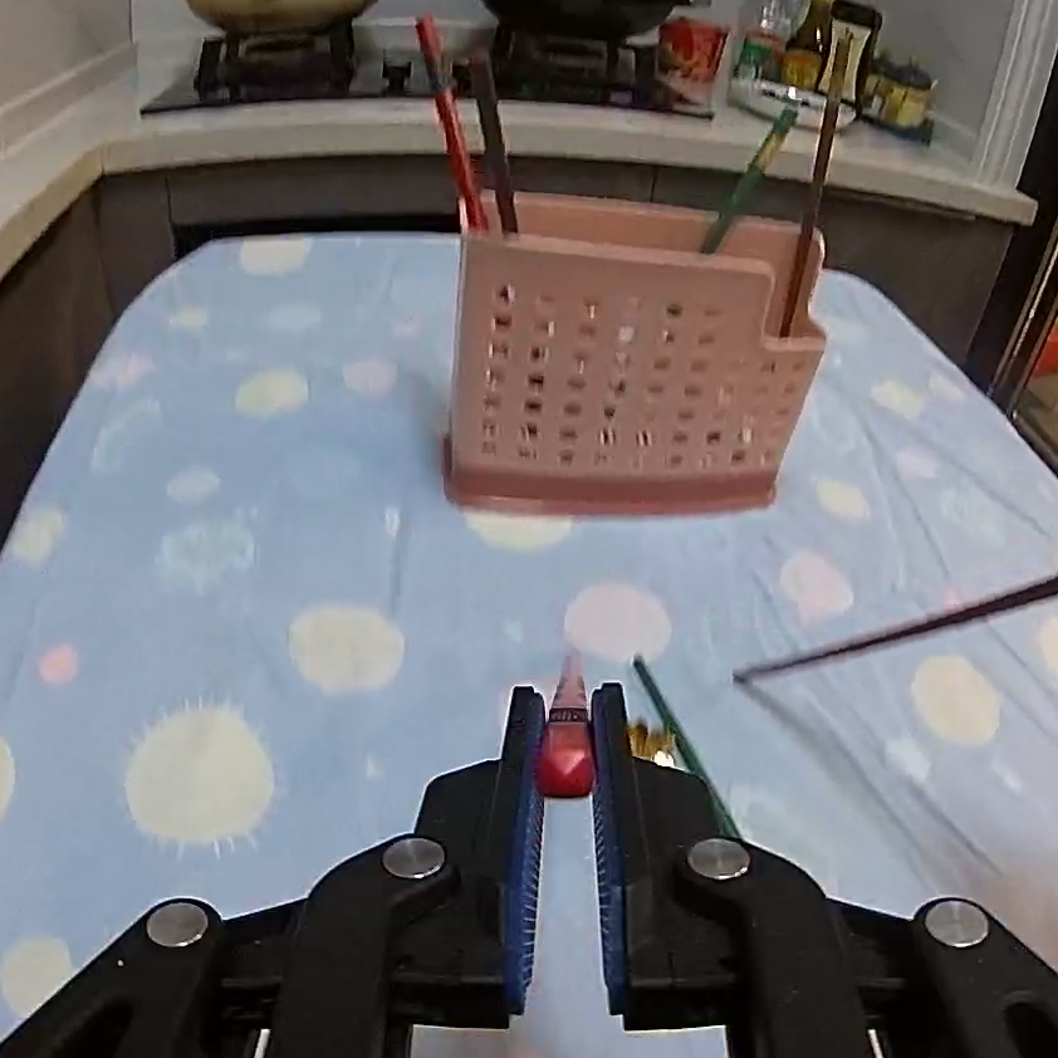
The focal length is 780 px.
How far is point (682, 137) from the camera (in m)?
0.859
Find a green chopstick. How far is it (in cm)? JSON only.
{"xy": [643, 675], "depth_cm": 32.7}
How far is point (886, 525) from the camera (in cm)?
43.0
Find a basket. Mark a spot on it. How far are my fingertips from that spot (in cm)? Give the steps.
Where the fingertips would meet: pixel (564, 707), depth ≈ 13.1 cm
Basket: pixel (623, 373), depth ≈ 35.4 cm
Ahead = object depth - fingertip depth = 35.4 - 13.1 = 22.3 cm
Right of the fingertips ≈ 2.7 cm
Down from the fingertips ≈ -9.6 cm
Straight-line distance = √(ahead² + right² + down²) = √(22.3² + 2.7² + (-9.6)²) = 24.4 cm
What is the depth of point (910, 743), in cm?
31.4
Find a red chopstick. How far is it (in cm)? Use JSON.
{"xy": [427, 28], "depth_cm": 30.0}
